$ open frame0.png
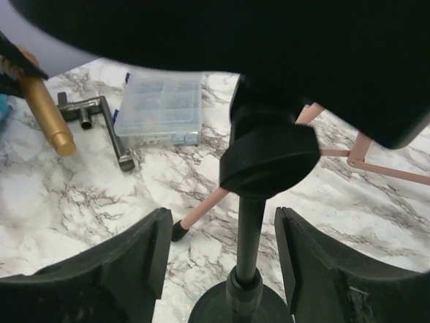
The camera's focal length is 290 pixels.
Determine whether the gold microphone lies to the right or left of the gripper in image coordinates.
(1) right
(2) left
(2)
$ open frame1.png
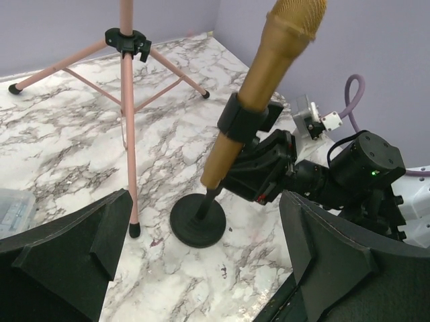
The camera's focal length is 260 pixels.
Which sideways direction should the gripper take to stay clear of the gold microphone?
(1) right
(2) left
(2)
